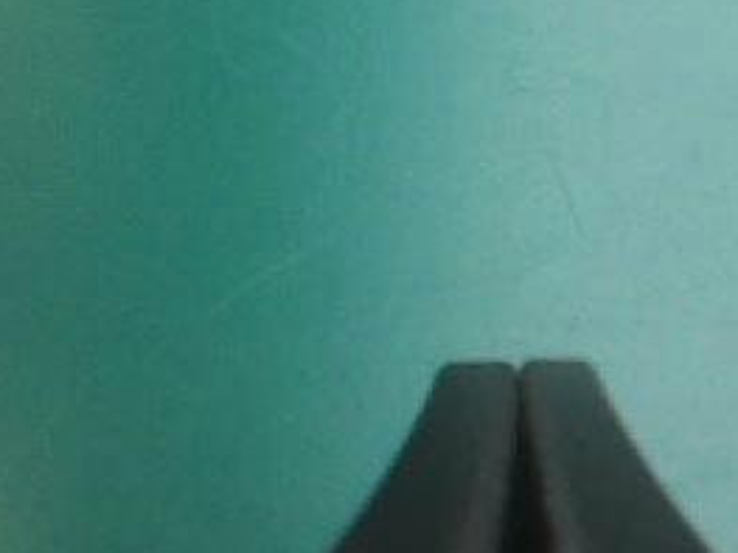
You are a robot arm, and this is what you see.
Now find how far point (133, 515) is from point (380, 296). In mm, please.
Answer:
69 mm
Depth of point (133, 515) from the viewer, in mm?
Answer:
308 mm
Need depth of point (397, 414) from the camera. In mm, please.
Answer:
312 mm
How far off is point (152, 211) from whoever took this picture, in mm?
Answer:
326 mm
